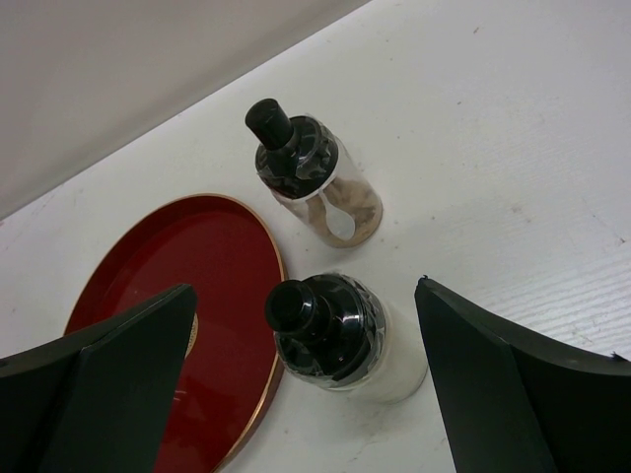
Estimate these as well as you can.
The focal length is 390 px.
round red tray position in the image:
<212, 256>
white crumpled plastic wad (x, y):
No white crumpled plastic wad visible
